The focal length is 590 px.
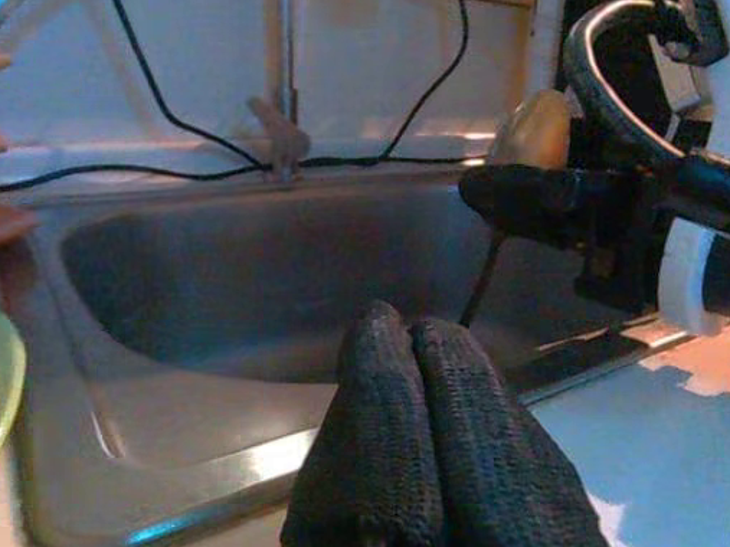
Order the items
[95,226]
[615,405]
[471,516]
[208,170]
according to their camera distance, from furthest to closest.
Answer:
[208,170] → [95,226] → [615,405] → [471,516]

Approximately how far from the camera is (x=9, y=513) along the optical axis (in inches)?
6.10

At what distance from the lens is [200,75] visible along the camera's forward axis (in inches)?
20.98

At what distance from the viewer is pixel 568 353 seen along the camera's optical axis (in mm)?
255

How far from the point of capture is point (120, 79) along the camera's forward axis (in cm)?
49.6

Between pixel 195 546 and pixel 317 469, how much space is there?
0.103 meters

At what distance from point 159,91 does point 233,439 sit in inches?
16.52

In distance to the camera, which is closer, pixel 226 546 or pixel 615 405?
pixel 226 546

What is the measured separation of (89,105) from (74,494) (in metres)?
0.422

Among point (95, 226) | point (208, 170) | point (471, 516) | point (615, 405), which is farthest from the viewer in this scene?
point (208, 170)

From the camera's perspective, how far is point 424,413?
0.225 feet

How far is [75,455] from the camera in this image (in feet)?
0.541

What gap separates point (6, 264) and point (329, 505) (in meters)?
0.335

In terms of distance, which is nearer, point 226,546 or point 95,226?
point 226,546

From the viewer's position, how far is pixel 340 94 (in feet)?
2.036

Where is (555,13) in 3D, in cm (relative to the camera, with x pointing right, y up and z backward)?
(20.2, 27.6, -63.1)

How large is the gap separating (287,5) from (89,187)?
0.803 ft

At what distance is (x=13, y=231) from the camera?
0.353 meters

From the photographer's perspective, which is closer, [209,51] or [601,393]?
[601,393]

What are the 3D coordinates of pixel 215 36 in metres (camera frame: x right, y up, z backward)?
(-0.133, 0.211, -0.528)

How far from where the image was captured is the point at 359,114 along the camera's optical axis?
64.0 centimetres

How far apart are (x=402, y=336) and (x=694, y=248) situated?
0.144 m

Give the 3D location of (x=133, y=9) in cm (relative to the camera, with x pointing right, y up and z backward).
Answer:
(-18.9, 21.5, -48.1)
